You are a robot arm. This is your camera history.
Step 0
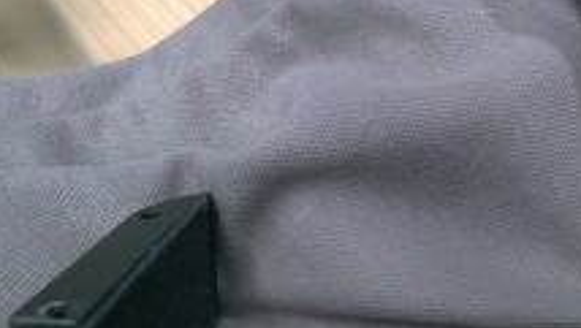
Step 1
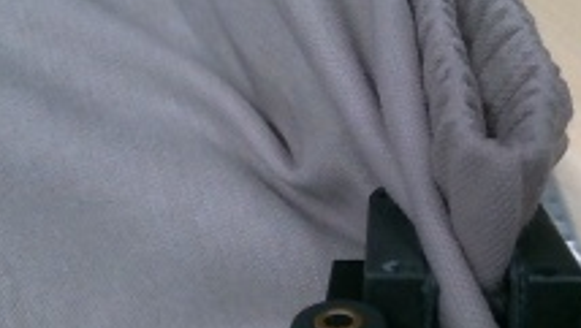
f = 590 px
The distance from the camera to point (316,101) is 17.2 centimetres.
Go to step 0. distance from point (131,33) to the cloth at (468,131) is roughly 8.8 centimetres
